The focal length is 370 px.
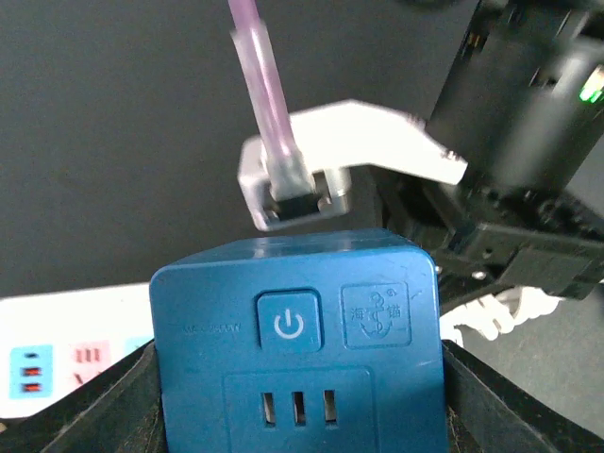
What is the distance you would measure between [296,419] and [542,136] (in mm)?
110

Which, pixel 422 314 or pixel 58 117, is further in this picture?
pixel 58 117

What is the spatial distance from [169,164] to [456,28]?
0.752ft

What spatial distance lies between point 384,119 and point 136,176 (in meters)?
0.213

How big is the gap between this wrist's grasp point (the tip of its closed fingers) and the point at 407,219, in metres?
0.070

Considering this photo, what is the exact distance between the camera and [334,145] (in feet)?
0.407

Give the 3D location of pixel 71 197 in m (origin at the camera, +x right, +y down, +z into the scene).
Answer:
(-0.181, -0.025, 0.287)

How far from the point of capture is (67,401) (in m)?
0.062

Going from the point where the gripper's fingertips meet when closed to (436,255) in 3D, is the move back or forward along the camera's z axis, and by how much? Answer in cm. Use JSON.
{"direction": "forward", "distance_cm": 4.8}

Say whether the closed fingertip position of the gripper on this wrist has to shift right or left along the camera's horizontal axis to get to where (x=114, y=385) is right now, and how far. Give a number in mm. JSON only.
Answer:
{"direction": "left", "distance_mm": 36}

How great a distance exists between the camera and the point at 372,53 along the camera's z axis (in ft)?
0.871

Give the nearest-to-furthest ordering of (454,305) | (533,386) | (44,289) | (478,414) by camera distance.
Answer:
(478,414)
(454,305)
(533,386)
(44,289)

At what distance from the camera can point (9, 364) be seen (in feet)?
0.803

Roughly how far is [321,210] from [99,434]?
9.1cm

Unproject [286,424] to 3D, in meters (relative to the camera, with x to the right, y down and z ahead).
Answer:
(-0.003, 0.040, 0.076)

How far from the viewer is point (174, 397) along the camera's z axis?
78mm

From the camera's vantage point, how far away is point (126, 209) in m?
0.278

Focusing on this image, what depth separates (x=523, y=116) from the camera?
0.375 feet

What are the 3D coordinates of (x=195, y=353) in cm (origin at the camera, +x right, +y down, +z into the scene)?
(-2.2, 2.6, 7.7)

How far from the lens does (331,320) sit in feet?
0.242

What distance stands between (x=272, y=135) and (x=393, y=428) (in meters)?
0.086

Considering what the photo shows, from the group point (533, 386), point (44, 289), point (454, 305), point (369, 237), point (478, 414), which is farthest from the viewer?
point (44, 289)

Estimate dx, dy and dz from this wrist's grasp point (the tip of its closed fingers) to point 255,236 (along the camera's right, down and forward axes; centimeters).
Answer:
(-3.4, -2.8, 16.5)

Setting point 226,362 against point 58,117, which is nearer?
point 226,362

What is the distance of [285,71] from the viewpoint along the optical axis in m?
0.274

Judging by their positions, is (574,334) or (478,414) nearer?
(478,414)
